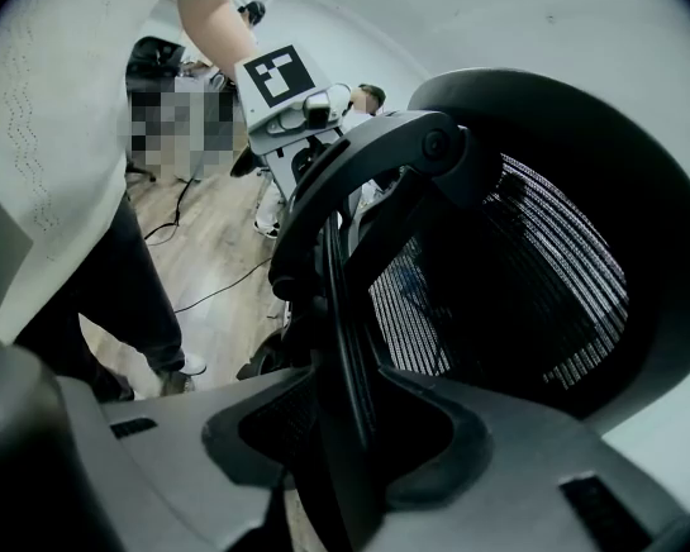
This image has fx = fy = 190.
Q: If I drew a straight line from pixel (205, 313) to pixel (286, 138), how long would it be?
[1] 58.8 cm [2] 34.0 cm [3] 101.7 cm
A: [3] 101.7 cm
Q: What is the depth value of pixel (339, 125)?
[1] 5.8 cm [2] 12.4 cm [3] 8.5 cm [4] 18.1 cm
A: [4] 18.1 cm
Q: Which has the larger distance to the camera, pixel (271, 129) or pixel (205, 313)?
[1] pixel (205, 313) [2] pixel (271, 129)
A: [1] pixel (205, 313)
